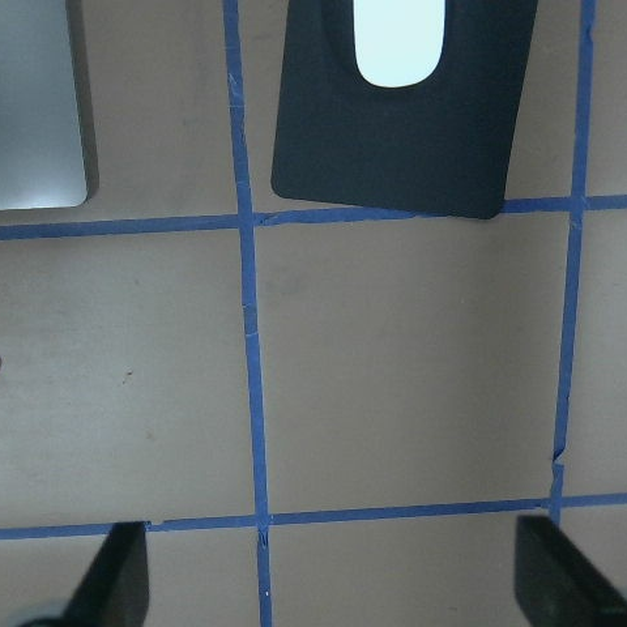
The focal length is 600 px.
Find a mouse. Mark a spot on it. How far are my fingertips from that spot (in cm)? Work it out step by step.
Where the fingertips would meet: at (328, 536), depth ≈ 16.0 cm
Mouse: at (400, 33), depth ≈ 39.9 cm
Forward = object depth - fingertip depth = 39.9 - 16.0 = 23.9 cm
Right of the fingertips ≈ 6.4 cm
Down from the fingertips ≈ -24.3 cm
Straight-line distance = sqrt(forward^2 + right^2 + down^2) = sqrt(23.9^2 + 6.4^2 + (-24.3)^2) = 34.7 cm
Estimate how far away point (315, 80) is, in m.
0.407
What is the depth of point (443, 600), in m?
0.511
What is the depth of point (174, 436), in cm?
46.7
